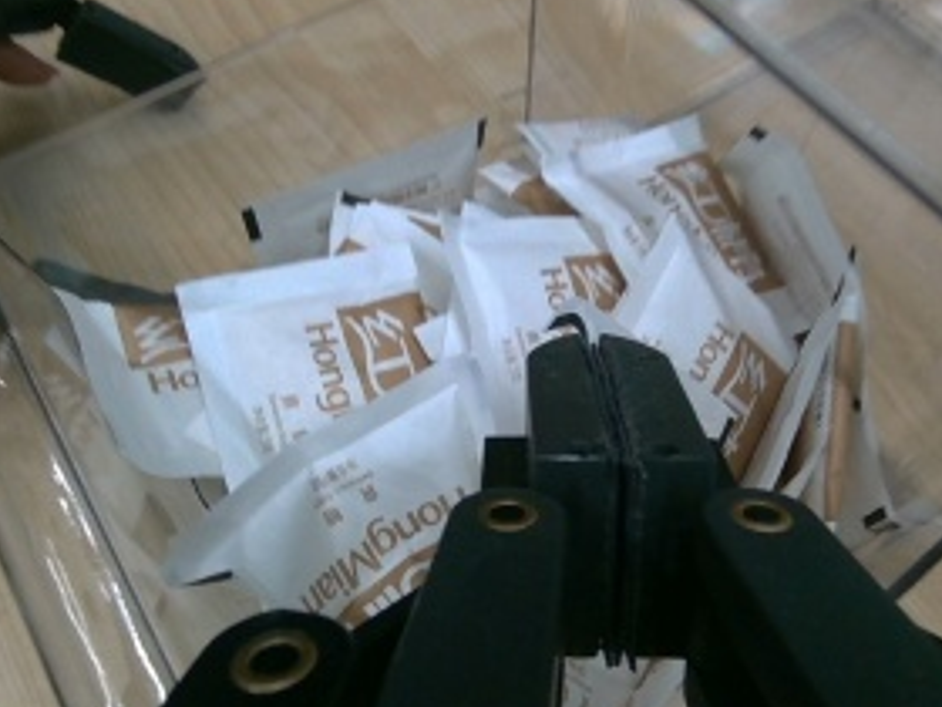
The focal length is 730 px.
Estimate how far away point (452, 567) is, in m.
0.066
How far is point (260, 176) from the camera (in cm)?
25.2
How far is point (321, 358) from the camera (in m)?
0.150
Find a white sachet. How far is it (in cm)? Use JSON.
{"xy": [132, 338], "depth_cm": 15.4}
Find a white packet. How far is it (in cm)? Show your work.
Location: (307, 345)
Endpoints: (204, 386), (413, 333)
Apparent size = √((413 - 204)² + (386 - 333)²) = 216 px
Physical size ≈ 4.3 cm
Distance = focal length × physical size / apparent size = 730 × 4.3 / 216 = 14.5 cm
